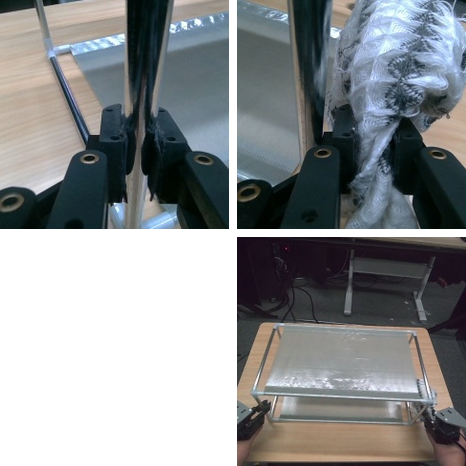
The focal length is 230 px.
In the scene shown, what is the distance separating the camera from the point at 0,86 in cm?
27.1

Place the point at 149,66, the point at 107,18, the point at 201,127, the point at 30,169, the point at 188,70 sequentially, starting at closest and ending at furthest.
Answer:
the point at 149,66 < the point at 30,169 < the point at 201,127 < the point at 188,70 < the point at 107,18

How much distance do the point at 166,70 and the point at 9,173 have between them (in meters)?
0.216

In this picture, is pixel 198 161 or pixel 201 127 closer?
pixel 198 161

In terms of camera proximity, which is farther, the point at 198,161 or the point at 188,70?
the point at 188,70

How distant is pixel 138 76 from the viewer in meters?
0.072

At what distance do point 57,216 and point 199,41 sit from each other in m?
0.356

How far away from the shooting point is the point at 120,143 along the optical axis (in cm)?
7.8

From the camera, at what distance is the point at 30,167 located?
0.188 metres

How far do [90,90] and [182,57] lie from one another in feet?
0.470

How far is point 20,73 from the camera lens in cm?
29.0

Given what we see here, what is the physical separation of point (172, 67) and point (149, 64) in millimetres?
242

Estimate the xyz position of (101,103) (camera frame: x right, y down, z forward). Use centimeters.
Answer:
(-1.5, -1.1, 24.4)

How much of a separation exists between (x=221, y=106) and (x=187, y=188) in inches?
7.75

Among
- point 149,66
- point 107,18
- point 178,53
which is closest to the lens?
point 149,66

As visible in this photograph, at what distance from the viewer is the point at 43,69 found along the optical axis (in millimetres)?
296

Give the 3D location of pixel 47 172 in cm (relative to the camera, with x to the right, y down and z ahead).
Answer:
(-5.5, 4.8, 18.4)

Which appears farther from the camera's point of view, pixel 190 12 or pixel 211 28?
pixel 190 12

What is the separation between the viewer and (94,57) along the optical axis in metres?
0.315

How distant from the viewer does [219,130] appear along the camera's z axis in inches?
8.61

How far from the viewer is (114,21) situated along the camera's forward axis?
16.12 inches

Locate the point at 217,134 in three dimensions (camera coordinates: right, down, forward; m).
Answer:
(0.097, 0.019, 0.215)

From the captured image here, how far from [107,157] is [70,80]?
0.216 metres
